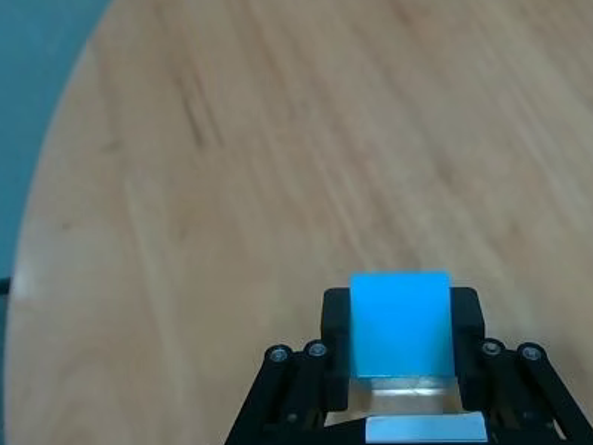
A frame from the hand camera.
- Is the light blue block at pixel (399, 308)'s width under 1.2 cm?
= No
